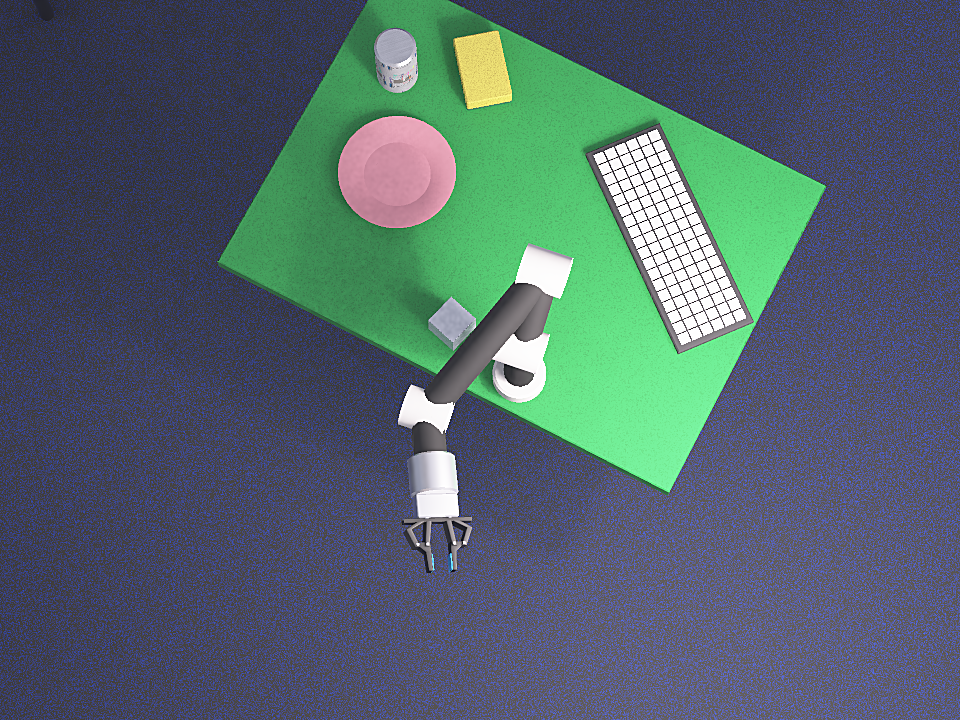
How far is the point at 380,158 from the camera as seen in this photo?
3.836 m

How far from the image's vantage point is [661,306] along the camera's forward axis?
3766mm

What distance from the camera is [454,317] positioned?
3721 mm

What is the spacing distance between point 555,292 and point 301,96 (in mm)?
1291

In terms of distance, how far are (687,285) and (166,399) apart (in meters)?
1.173

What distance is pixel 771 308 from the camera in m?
4.529

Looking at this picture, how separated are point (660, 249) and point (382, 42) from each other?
0.544 m

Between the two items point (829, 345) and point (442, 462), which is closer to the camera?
point (442, 462)

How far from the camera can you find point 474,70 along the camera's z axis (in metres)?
3.841

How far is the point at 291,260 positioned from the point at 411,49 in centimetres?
38.2

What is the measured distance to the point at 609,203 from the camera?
3.809m

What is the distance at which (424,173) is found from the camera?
383.0 cm

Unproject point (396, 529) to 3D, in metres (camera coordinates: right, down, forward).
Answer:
(-0.154, 0.312, 4.424)

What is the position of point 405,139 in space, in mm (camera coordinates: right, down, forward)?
(-119, -353, 3842)

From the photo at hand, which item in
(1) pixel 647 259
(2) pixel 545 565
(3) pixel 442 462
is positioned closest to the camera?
(3) pixel 442 462

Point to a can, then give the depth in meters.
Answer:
[396,60], 3.752 meters

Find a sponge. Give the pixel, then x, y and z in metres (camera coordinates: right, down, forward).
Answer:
[482, 70], at (0.004, -0.463, 3.841)

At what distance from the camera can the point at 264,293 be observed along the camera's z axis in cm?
453.5
